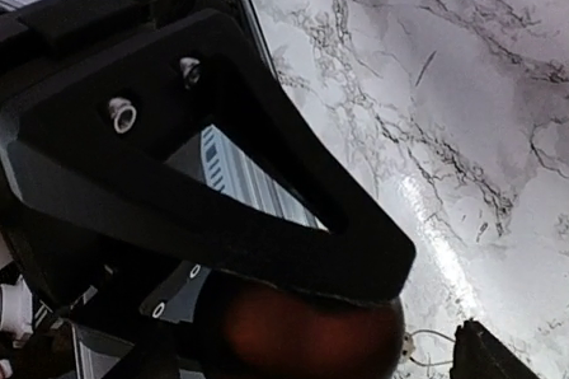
How much do the fingers need to go left or right to get in line with the dark red ball? (Unit: centimeters) Answer in JSON. Use signs: + is left.
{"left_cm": 0.4}

